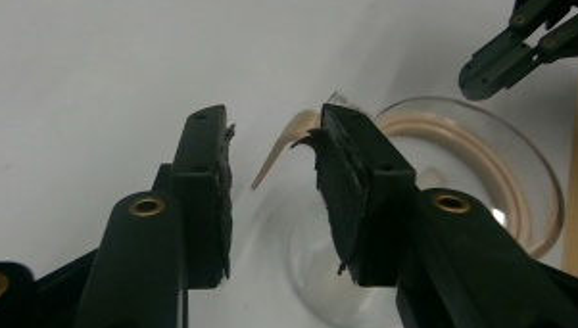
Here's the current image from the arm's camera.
Of the point at 102,2 and the point at 206,313, is the latter farther from the camera?
No
Which of the point at 202,52 and the point at 511,54 is the camera farther from?
The point at 202,52.
Estimate how far from the lens the point at 519,221 is. Roughly is fine.
Close to 7 inches.
Quick check: how far is the point at 206,313 from the point at 519,221? Roughly is fine.
Close to 6 inches.
